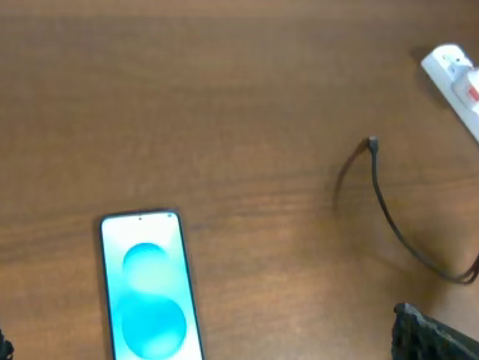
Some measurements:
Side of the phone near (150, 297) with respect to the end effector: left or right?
left
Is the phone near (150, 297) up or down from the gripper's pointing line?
down
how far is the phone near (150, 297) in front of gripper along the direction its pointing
approx. 0.211 metres
